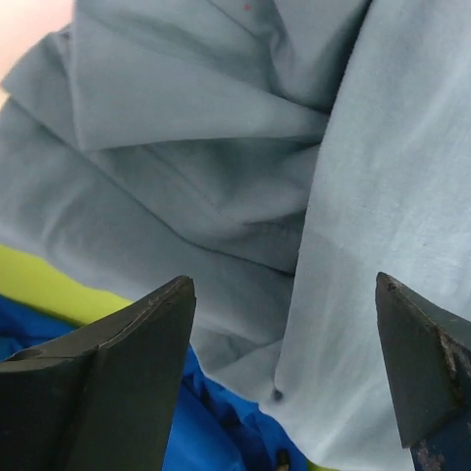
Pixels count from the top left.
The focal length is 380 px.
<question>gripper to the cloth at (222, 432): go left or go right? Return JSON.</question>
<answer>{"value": "left"}</answer>
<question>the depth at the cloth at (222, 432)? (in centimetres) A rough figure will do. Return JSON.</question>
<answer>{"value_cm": 29}</answer>
